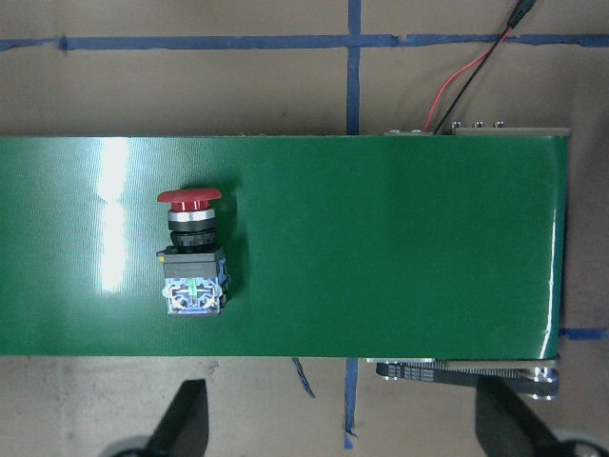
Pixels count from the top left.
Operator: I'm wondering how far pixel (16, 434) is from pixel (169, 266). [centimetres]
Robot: 26.0cm
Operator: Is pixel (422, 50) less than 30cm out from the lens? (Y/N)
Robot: N
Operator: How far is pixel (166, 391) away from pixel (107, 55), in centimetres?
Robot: 28.6cm
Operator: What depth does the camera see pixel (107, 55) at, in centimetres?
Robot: 35.8cm
